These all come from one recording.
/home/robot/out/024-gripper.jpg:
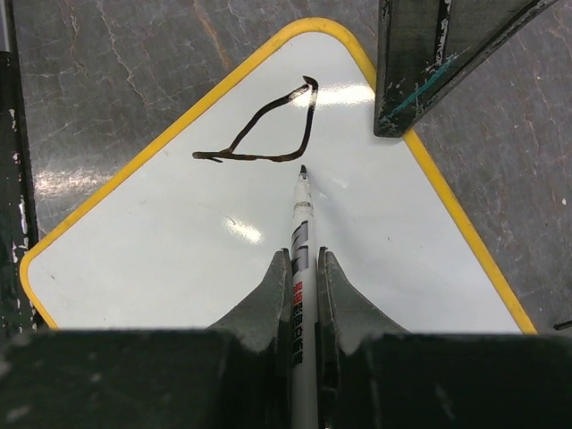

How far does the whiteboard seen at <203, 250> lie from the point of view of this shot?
about 225 millimeters
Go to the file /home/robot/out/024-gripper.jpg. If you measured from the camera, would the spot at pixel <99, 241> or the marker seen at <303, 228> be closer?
the marker seen at <303, 228>
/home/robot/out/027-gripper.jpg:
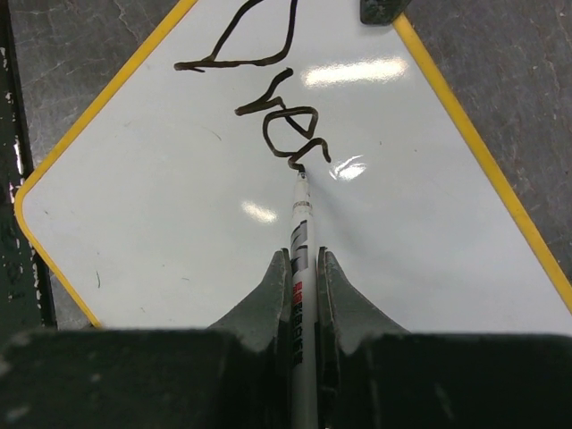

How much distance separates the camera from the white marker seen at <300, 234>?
about 148 millimeters
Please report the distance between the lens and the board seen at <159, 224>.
about 235 millimeters
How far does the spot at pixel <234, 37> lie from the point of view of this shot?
about 181 millimeters
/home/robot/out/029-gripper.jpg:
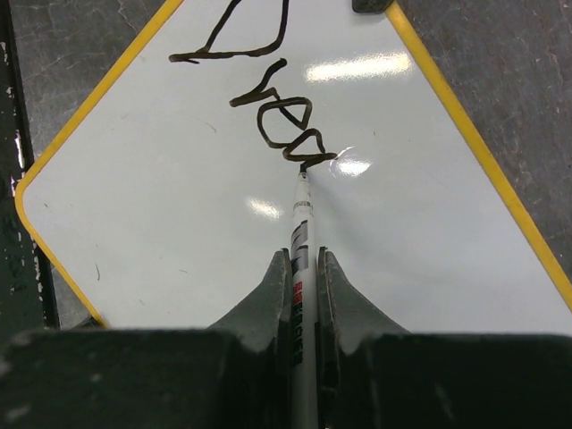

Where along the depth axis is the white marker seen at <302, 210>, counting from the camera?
about 161 millimeters
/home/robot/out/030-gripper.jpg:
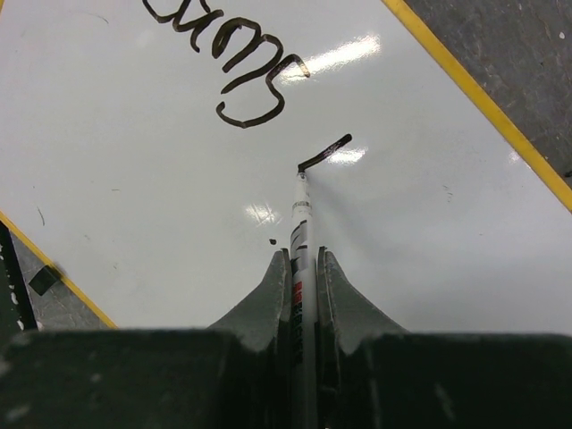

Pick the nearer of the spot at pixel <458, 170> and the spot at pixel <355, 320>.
the spot at pixel <355, 320>
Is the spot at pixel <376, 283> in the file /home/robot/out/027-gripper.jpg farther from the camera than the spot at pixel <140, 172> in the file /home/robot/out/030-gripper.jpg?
no
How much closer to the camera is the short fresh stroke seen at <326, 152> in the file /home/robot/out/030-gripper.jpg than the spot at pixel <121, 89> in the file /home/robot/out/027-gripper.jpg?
35 millimeters
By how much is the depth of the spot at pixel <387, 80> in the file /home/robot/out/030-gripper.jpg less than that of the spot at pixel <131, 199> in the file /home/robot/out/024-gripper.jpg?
73 millimeters
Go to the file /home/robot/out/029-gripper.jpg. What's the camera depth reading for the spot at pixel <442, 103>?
about 154 millimeters
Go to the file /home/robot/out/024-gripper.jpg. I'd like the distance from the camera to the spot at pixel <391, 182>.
about 177 millimeters
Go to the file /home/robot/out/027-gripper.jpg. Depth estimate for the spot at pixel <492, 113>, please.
about 394 millimeters
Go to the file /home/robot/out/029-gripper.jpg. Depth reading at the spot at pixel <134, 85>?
about 212 millimeters
